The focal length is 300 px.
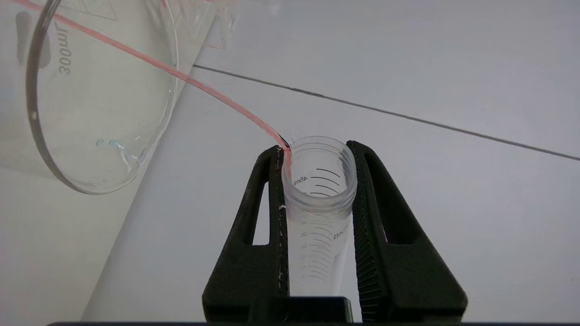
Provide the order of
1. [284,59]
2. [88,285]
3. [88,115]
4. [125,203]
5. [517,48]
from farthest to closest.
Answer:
[517,48] → [284,59] → [125,203] → [88,285] → [88,115]

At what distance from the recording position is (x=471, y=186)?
41.1 cm

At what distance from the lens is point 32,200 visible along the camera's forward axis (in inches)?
7.95

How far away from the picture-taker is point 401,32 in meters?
0.496

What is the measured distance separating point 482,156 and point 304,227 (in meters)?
0.388

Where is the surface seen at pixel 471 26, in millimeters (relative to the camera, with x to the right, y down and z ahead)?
(314, -245, 512)

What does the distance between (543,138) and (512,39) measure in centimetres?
18.9

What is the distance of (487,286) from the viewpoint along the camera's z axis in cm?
36.6

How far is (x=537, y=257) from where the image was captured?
385mm

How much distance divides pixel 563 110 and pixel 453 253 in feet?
1.043

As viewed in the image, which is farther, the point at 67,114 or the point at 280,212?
the point at 67,114

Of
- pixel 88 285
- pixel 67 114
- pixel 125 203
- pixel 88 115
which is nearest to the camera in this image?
pixel 67 114

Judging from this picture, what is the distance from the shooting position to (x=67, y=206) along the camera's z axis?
238 mm

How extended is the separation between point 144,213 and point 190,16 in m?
0.228

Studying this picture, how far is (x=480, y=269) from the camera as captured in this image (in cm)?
37.3

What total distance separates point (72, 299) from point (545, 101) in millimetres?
685

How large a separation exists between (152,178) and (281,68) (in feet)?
0.797

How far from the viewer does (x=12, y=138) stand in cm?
17.7

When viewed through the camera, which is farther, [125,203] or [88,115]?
[125,203]

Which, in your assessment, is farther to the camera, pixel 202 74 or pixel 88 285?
pixel 202 74

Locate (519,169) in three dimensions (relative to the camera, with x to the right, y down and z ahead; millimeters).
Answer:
(332, 3, 427)

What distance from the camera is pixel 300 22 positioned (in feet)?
1.588

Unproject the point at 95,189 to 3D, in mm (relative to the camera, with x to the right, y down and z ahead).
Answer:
(-180, 21, 268)
